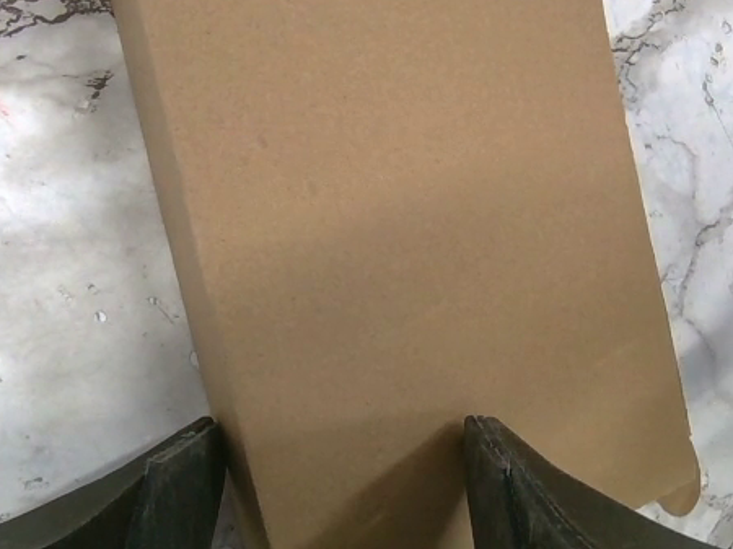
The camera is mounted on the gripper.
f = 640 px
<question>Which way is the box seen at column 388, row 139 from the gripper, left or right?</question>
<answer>It's right for the box.</answer>
